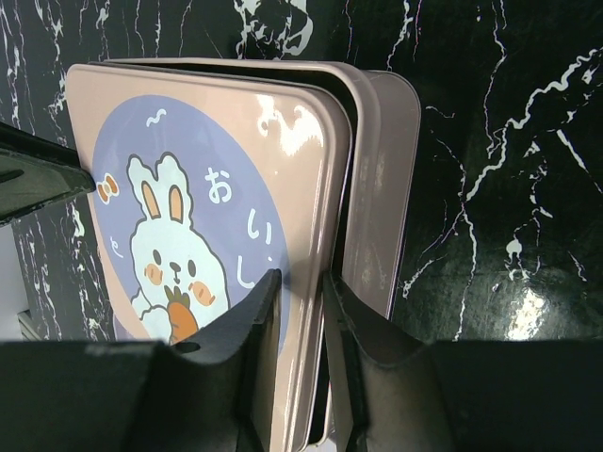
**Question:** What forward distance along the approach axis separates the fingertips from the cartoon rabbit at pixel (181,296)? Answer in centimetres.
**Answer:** 2.4 cm

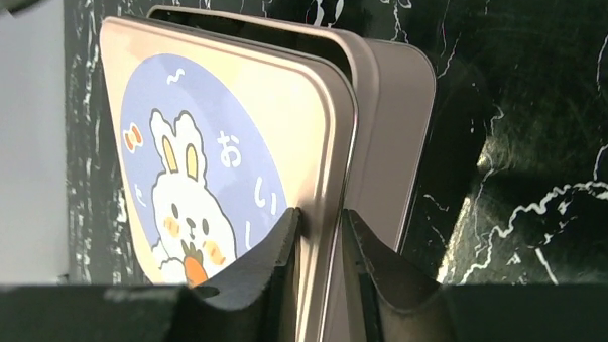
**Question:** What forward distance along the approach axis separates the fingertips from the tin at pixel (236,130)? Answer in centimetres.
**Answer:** 3.6 cm

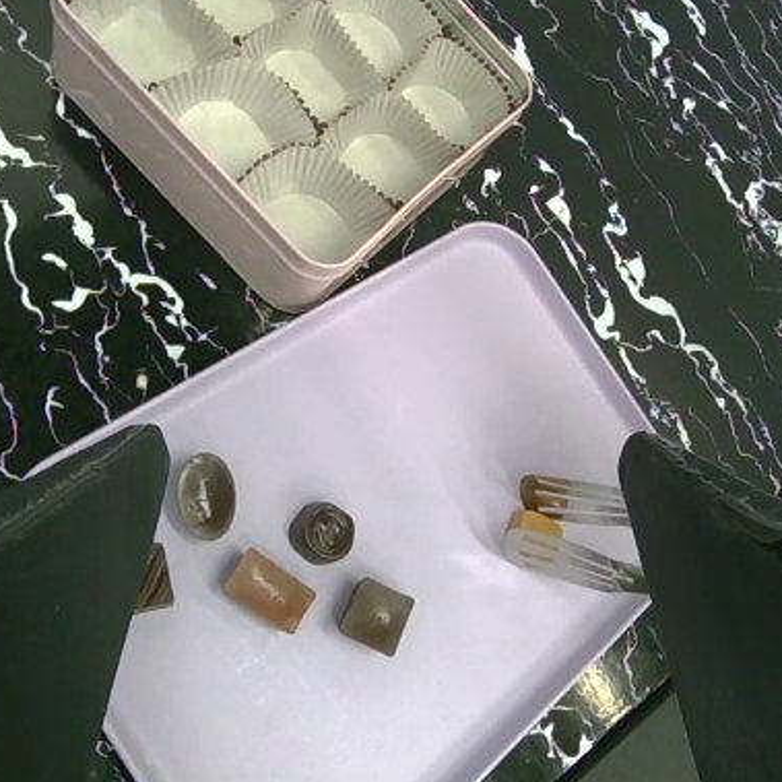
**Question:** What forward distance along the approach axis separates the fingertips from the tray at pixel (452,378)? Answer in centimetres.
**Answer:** 18.0 cm

